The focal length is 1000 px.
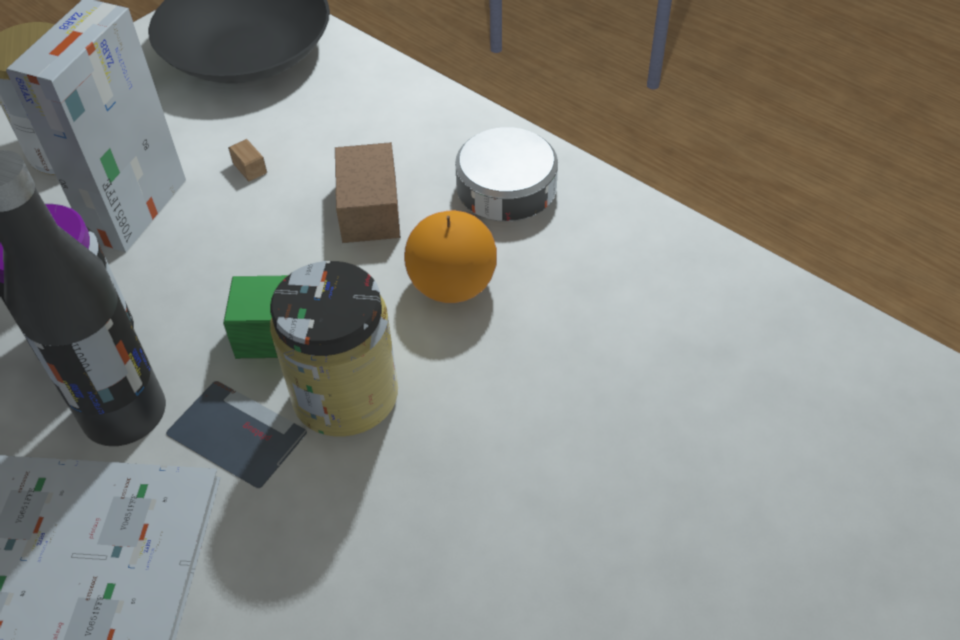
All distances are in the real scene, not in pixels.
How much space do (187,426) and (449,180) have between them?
306mm

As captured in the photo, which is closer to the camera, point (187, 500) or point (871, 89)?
point (187, 500)

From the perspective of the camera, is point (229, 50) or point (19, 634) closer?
point (19, 634)

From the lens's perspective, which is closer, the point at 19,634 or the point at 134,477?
the point at 19,634

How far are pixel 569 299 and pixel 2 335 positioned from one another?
43.3cm

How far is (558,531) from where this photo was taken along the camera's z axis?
25.38 inches

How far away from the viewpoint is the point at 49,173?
86.1cm

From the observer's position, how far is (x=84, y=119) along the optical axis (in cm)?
71.5

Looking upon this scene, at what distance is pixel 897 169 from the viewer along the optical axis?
2057 mm

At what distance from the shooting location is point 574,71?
2.282 m

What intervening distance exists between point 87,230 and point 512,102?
1630mm

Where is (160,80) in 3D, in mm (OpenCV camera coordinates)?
(-304, -228, 948)

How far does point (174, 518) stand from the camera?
64.2 cm

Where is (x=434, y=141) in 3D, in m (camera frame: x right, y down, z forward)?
(-0.040, -0.159, 0.886)

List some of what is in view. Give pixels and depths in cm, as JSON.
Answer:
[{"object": "box", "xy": [366, 192], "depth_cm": 78.9}, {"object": "jar", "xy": [334, 347], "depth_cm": 61.4}]

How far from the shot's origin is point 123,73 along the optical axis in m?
0.742

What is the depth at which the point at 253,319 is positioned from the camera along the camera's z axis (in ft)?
2.307

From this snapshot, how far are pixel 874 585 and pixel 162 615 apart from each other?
43.7 cm
